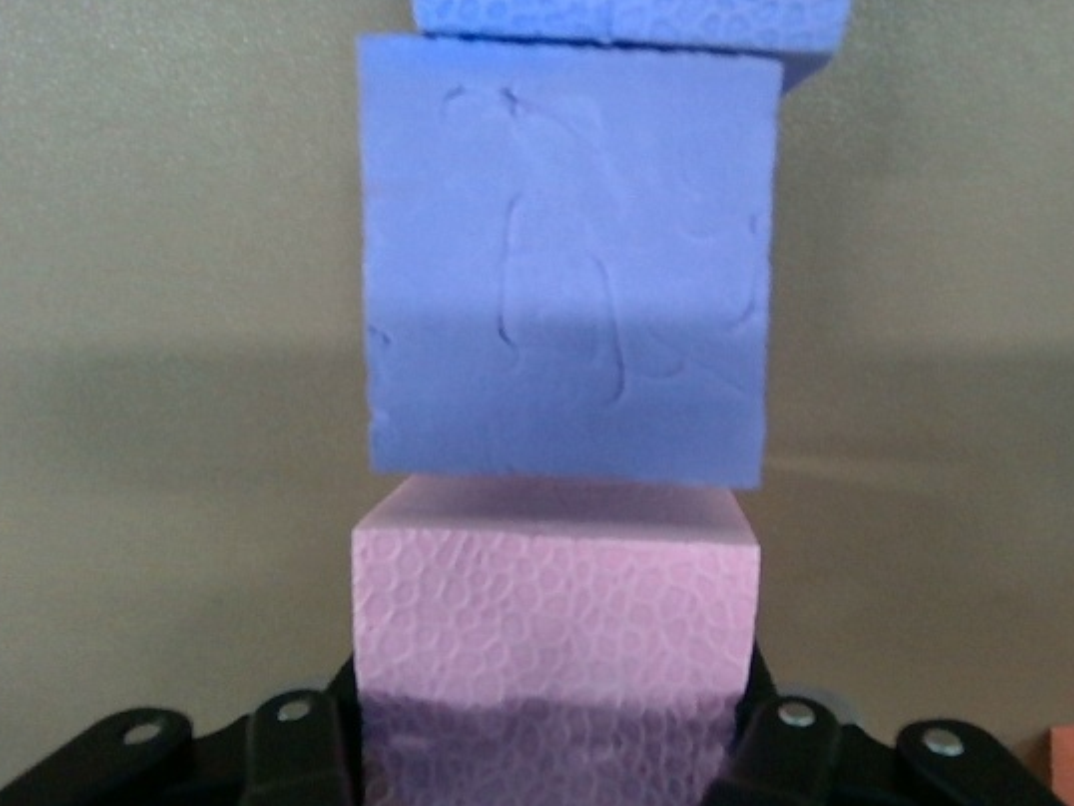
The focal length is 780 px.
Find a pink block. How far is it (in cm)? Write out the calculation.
Position in the image: (557, 629)
Endpoints: (356, 658), (747, 658)
Size in the image = 747 - 356 = 391 px
Actual size: about 6.1 cm
Depth = focal length * actual size / size in the image = 780 * 6.1 / 391 = 12.2 cm
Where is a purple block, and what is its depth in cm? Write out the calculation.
Position in the image: (571, 200)
Endpoints: (551, 474), (570, 47)
Size in the image = sqrt((570 - 551)^2 + (474 - 47)^2) = 427 px
Actual size: about 6.1 cm
Depth = focal length * actual size / size in the image = 780 * 6.1 / 427 = 11.1 cm
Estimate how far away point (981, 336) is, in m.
0.17
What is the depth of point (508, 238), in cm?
11.0
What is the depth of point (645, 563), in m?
0.12
